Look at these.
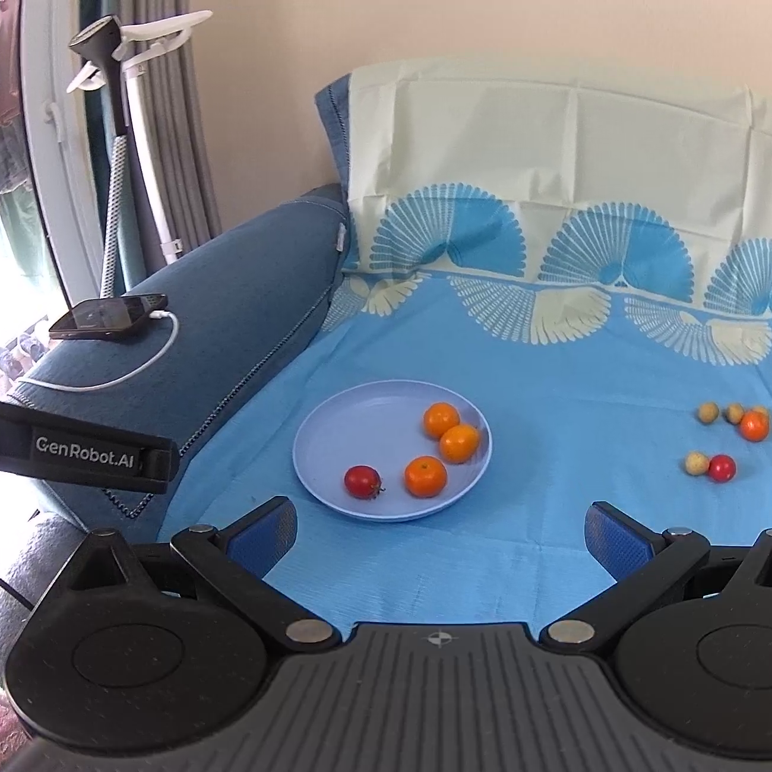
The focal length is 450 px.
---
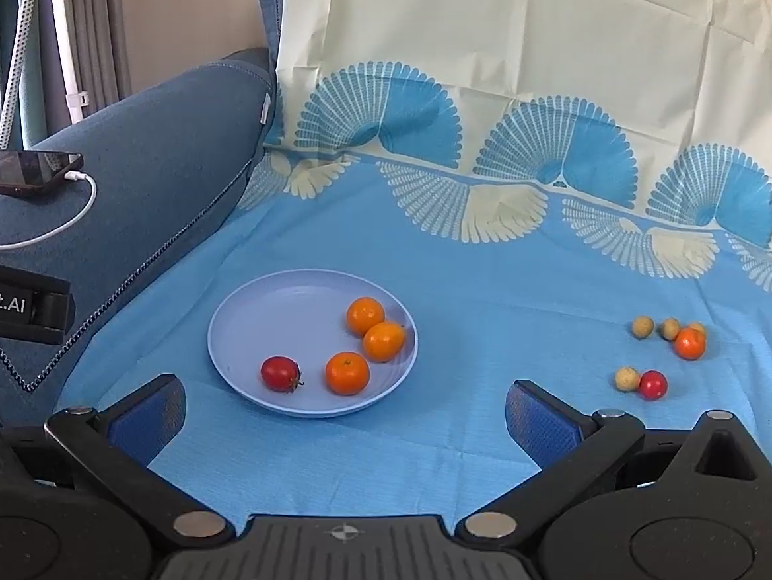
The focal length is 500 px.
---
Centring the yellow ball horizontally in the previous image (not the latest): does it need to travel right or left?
left
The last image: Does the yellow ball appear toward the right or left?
right
